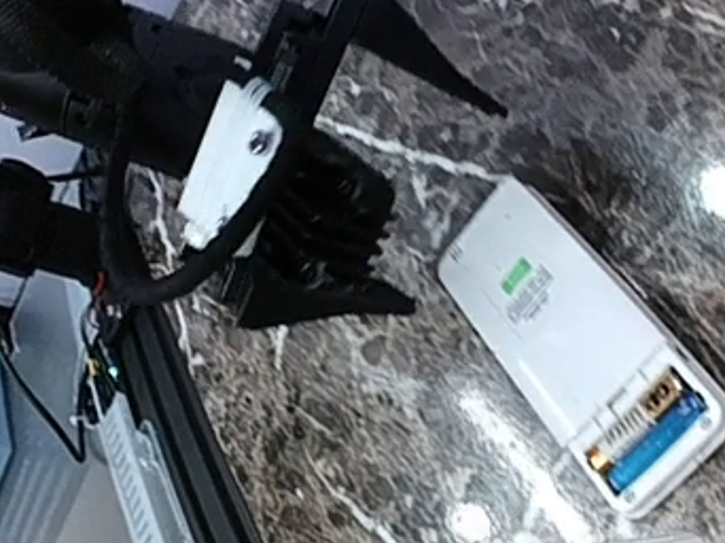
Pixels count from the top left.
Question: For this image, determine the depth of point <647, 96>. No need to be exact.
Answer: Looks like 11 in.

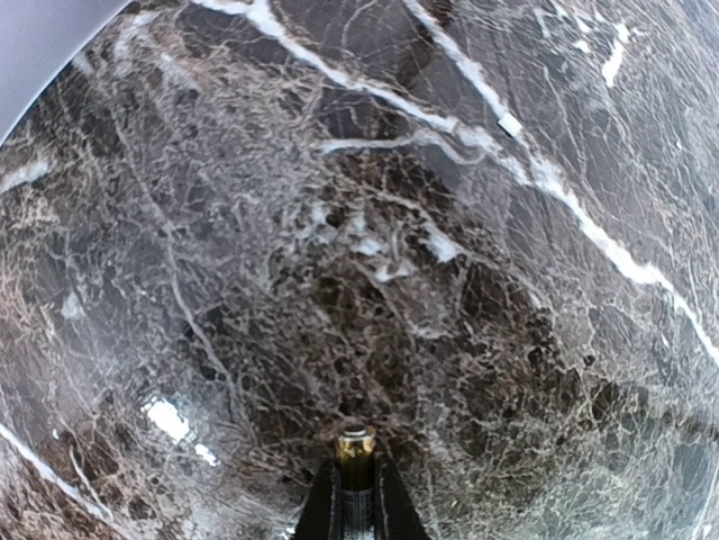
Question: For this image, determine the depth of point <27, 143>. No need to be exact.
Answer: Looks like 4 in.

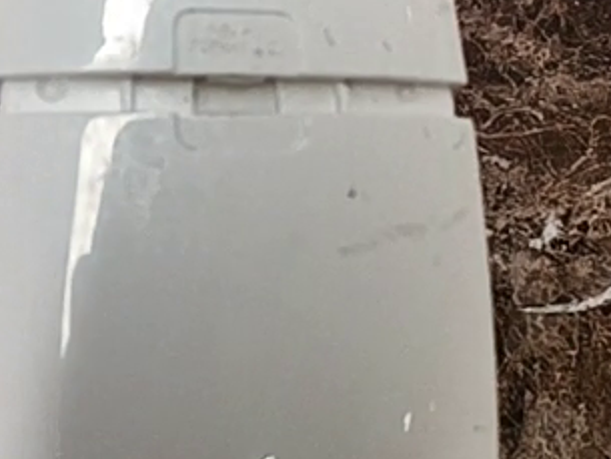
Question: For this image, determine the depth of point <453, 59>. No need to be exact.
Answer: Looks like 3 in.

